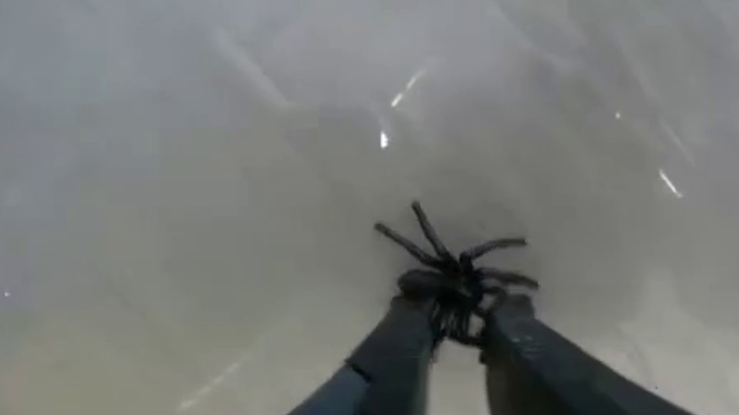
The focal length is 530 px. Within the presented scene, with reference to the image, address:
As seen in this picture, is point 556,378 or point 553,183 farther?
point 553,183

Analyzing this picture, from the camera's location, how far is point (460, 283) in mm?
95

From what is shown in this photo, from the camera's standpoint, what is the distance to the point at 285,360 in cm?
11.4

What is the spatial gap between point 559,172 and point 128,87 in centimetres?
7.9

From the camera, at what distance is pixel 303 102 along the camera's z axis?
0.096m

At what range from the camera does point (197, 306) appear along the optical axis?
0.376 feet

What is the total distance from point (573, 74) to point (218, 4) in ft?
0.198

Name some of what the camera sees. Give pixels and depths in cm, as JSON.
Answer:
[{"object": "black spider trinket", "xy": [455, 276], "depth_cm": 9.5}]

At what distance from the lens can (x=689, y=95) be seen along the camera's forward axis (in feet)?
0.266

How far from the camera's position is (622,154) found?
0.282 feet

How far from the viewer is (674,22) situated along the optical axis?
7.9 cm

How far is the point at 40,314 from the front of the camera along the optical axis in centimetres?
12.5

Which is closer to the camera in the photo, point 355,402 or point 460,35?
point 355,402

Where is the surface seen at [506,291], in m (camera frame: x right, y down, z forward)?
(0.025, 0.015, 0.095)

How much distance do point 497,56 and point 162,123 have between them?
6.2 centimetres

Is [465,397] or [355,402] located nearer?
[355,402]

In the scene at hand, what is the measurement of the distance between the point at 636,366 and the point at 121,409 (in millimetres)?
115

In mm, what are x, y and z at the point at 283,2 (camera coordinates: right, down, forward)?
(-14, -34, 92)
